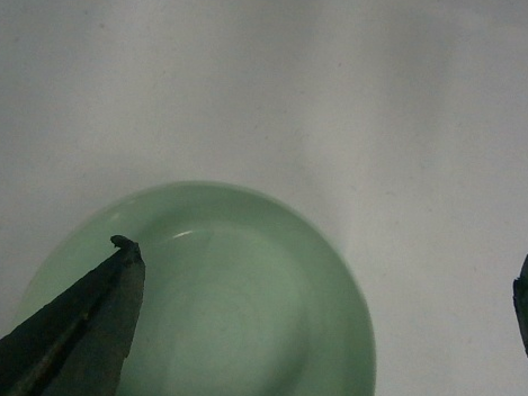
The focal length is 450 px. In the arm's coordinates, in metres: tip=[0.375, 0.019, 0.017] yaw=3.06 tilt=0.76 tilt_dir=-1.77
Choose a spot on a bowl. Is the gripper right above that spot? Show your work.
Bowl: pixel (249, 318)
Spot straight below the gripper: (289, 260)
Gap right in the picture ≈ -0.017 m
Gap up in the picture ≈ -0.024 m
Picture right, in the arm's axes = (cos(yaw), sin(yaw)) = (cos(3.06), sin(3.06)) = (-0.997, 0.082)
Picture up, in the arm's axes = (-sin(yaw), cos(yaw)) = (-0.082, -0.997)
Move = gap right · picture right + gap up · picture up = -0.017 · (-0.997, 0.082) + (-0.024) · (-0.082, -0.997) = (0.019, 0.023) m
Goal = tip + move = (0.375, 0.019) + (0.019, 0.023) = (0.394, 0.042) m
Length of the move = √(0.019² + 0.023²) = 0.030 m
Lined up (within 0.02 m)? 0.030 ≥ 0.02, so no
